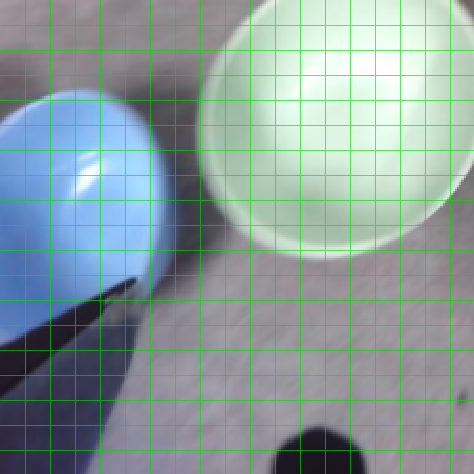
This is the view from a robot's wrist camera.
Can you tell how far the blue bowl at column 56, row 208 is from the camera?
33.8 centimeters.

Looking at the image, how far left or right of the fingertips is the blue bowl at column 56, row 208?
Left by 15.9 centimeters.

